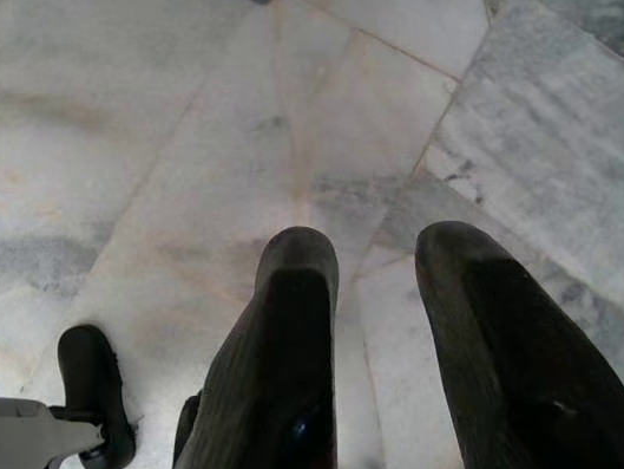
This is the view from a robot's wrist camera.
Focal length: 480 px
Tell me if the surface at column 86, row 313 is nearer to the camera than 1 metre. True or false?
true
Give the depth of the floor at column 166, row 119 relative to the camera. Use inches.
25.6 inches or so.
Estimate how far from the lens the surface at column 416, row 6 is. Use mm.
Estimated at 654 millimetres.
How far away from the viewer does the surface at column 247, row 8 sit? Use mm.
Its depth is about 652 millimetres.
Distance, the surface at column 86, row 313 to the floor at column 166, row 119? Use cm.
It's about 28.8 centimetres.
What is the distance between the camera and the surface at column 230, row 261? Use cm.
The depth is 64.8 centimetres.
